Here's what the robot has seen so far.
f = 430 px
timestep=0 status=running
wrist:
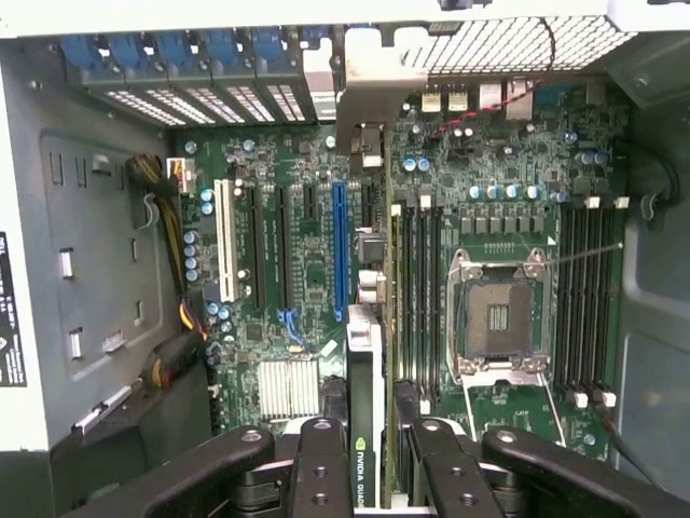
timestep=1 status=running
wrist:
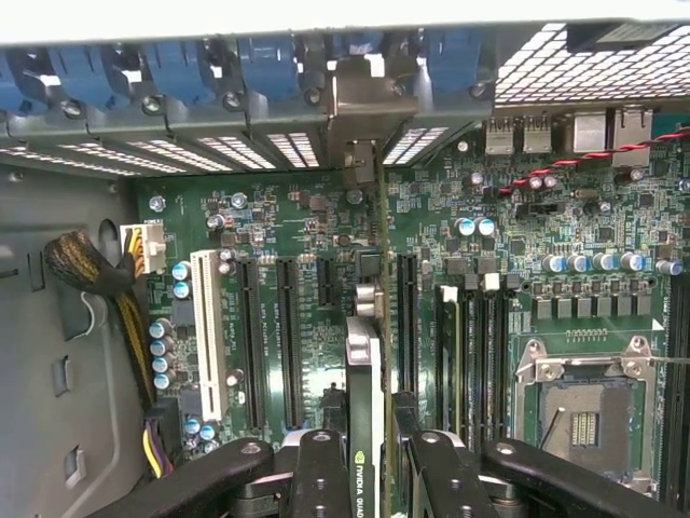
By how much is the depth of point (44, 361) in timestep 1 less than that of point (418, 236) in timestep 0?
15.1 cm

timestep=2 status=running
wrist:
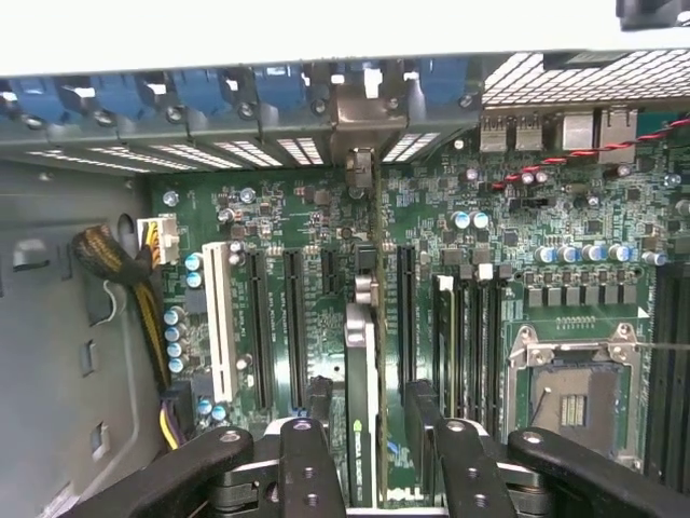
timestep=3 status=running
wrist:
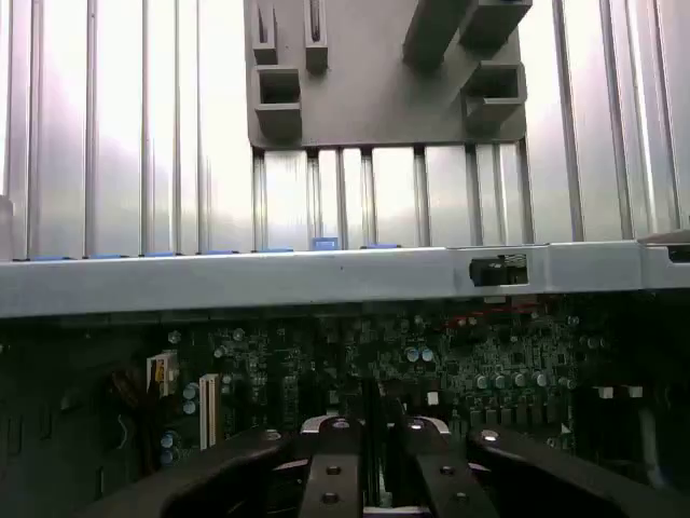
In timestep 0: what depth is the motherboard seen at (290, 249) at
31.1 cm

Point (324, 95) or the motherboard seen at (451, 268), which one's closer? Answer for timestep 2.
point (324, 95)

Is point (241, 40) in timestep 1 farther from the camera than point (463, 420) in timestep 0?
nope

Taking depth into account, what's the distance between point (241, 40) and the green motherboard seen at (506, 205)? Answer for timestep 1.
16.6 cm

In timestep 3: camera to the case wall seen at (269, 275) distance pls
13.6 cm

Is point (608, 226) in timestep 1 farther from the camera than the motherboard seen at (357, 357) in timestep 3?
nope

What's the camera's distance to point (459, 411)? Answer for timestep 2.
24.2 cm

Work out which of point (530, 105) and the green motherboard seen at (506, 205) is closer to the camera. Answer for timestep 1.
point (530, 105)

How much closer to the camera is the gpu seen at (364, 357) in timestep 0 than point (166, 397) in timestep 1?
9.2 cm

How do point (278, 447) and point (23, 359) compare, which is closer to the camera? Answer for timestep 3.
point (278, 447)

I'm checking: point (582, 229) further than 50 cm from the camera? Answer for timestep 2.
nope

